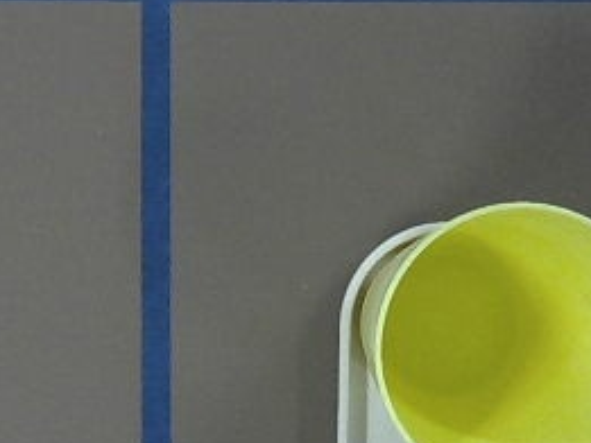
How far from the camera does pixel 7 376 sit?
0.346 m

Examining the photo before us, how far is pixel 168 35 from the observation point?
35.5cm

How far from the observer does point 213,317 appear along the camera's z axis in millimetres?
354

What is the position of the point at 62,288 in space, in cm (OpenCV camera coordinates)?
(-7.8, 2.2, 34.9)

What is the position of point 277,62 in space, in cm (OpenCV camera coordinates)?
(-0.6, -5.4, 35.8)

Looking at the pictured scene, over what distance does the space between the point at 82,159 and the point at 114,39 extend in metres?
0.042

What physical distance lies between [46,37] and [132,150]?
1.89 inches

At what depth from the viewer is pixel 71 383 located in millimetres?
349

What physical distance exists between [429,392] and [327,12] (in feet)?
0.436

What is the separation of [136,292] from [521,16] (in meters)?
0.161

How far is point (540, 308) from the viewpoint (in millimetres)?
349

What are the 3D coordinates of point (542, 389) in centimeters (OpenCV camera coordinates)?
(7.6, 5.3, 33.6)

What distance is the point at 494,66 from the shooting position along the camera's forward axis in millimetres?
367

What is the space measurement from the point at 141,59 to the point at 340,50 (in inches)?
2.66

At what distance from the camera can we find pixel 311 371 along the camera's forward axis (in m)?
0.358

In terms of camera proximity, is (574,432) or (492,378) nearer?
(574,432)

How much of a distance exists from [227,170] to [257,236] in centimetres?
2.4

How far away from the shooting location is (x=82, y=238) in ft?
1.148

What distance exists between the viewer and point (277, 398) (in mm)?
356
